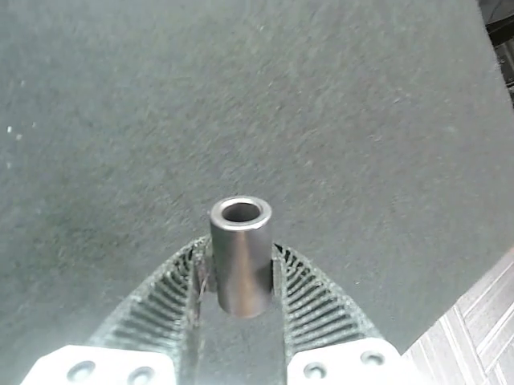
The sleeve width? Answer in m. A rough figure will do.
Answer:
0.02 meters.
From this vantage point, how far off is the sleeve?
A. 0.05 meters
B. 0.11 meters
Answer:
B. 0.11 meters
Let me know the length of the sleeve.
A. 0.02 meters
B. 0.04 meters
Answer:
B. 0.04 meters
